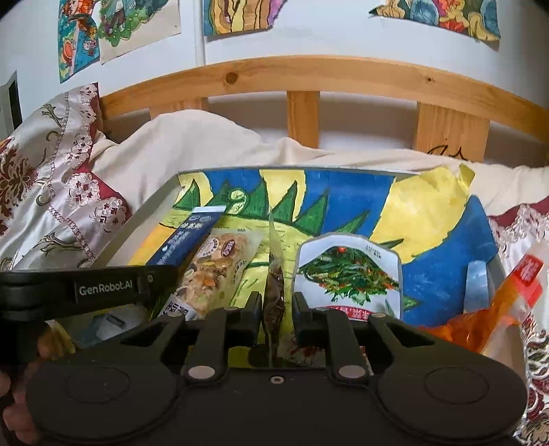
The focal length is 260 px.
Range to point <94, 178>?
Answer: 27.5 centimeters from the camera.
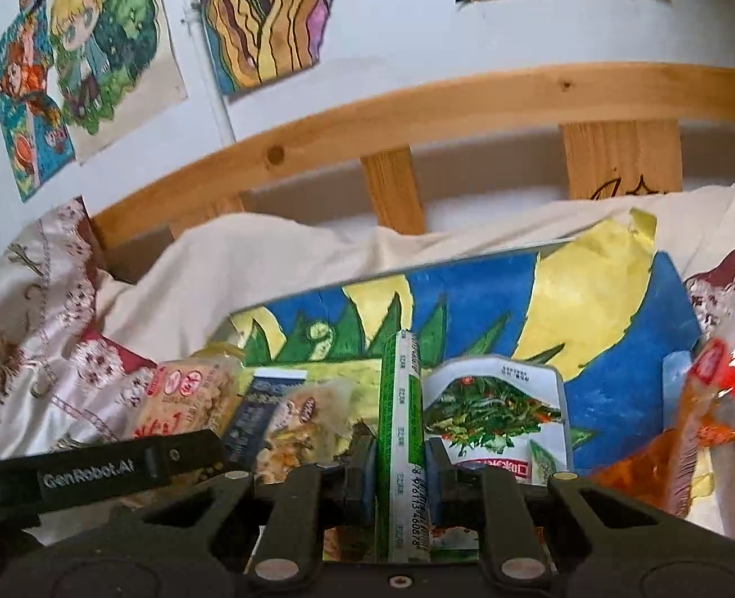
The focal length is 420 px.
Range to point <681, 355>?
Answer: 16.9 centimeters from the camera.
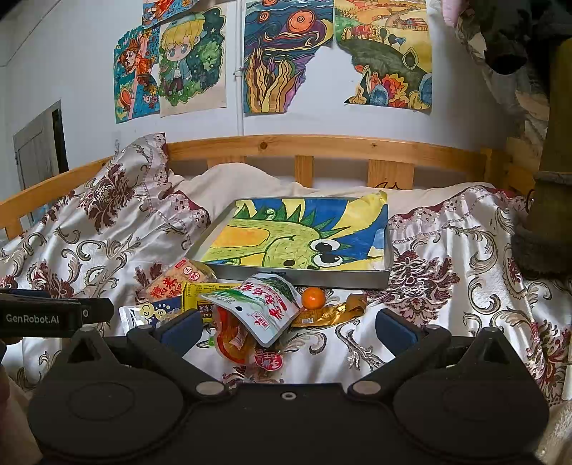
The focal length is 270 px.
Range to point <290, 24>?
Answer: 55.0 centimeters from the camera.
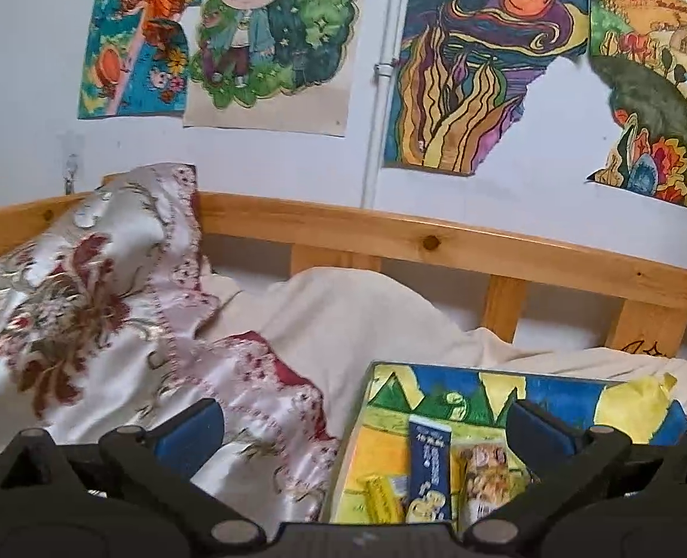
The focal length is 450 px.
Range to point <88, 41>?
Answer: 63.3 centimeters from the camera.
